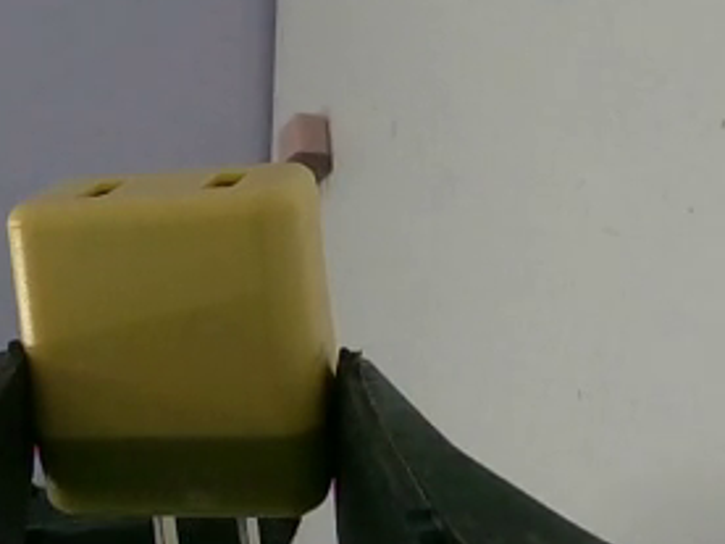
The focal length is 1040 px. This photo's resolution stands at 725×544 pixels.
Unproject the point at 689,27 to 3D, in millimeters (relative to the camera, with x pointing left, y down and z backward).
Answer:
(-132, -100, -442)

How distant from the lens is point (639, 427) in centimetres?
46.3

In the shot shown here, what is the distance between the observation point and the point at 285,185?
13.1 centimetres

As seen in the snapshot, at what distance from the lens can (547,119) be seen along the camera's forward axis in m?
0.527

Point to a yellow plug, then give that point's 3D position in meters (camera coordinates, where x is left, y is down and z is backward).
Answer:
(174, 332), at (0.024, 0.008, -0.131)

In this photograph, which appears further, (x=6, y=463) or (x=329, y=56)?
(x=329, y=56)

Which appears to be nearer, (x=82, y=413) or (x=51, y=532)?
(x=82, y=413)

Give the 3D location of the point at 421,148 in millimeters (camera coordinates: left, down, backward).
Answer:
(-34, -76, -642)

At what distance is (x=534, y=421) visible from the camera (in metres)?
0.532

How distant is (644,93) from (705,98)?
3.7 centimetres

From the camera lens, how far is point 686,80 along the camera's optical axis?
1.453ft

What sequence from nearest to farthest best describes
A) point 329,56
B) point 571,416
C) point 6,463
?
1. point 6,463
2. point 571,416
3. point 329,56

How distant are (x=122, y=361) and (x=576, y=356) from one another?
0.393 metres

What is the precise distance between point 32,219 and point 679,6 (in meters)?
0.377

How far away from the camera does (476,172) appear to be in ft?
1.918

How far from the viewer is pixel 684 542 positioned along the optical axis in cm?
43.7

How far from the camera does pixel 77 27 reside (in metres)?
0.809

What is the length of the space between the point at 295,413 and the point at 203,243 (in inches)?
0.99
